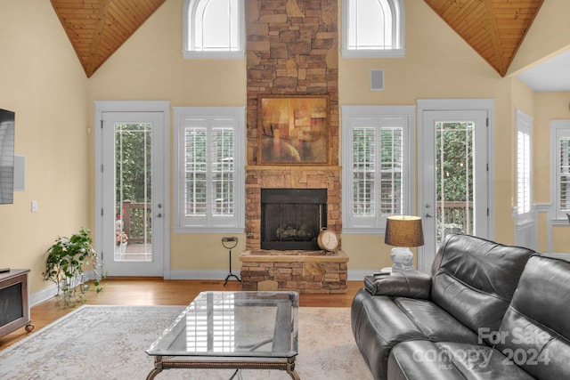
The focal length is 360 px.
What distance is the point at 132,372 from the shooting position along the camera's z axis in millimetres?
2607

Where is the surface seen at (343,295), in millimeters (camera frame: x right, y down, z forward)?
(731, 1327, 4449)

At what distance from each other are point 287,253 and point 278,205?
697mm

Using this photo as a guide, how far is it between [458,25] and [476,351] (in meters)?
4.66

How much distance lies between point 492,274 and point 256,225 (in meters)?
3.19

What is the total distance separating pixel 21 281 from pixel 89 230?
1453mm

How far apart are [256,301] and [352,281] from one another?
8.03ft

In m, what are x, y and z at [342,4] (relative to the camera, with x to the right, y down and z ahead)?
(0.84, -2.72, 5.21)

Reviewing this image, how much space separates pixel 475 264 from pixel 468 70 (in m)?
3.74

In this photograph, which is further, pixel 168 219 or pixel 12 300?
pixel 168 219

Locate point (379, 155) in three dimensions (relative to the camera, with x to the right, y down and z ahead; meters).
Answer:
(1.37, -0.50, 5.14)

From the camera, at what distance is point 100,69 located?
5180mm

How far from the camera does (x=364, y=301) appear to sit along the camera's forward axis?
2.72m

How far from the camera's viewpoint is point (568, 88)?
239 inches

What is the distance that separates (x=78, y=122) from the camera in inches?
197

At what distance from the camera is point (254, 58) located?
16.1 ft

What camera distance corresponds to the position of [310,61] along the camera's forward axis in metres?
4.90

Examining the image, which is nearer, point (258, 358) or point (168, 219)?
point (258, 358)

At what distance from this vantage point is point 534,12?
4.42 meters

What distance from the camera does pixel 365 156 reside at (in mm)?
5152

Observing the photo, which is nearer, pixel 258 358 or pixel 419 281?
pixel 258 358

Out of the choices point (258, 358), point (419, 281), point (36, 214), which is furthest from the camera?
point (36, 214)

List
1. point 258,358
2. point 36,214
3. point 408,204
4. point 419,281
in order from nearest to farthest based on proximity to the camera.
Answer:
1. point 258,358
2. point 419,281
3. point 36,214
4. point 408,204
